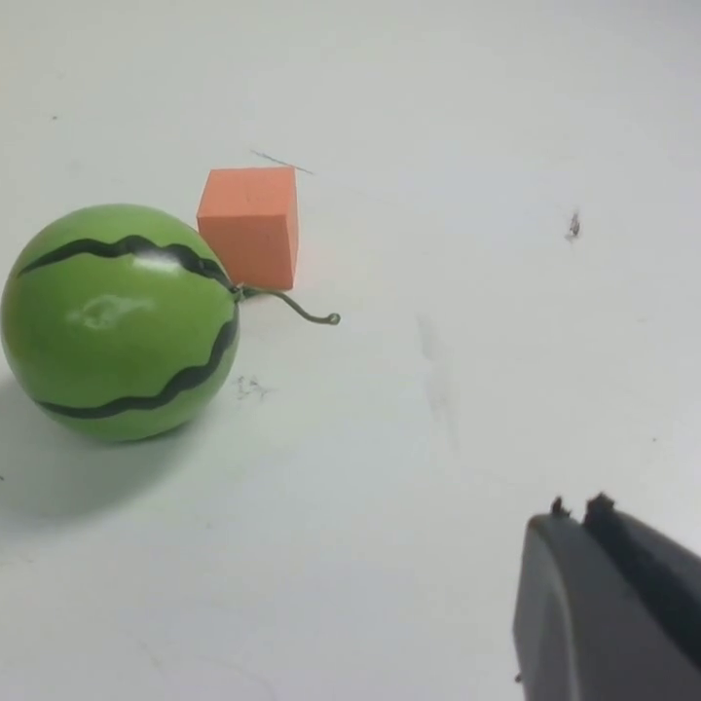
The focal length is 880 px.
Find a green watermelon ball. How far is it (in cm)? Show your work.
Pixel: (118, 313)
Edges: (1, 322), (238, 322)
Apparent size = 238 - 1 = 237 px
Actual size ≈ 7.3 cm
Distance from the camera = focal length * actual size / apparent size = 880 * 7.3 / 237 = 27.1 cm
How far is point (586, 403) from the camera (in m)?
0.29
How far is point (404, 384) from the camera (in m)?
0.31
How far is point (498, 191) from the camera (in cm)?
38.4
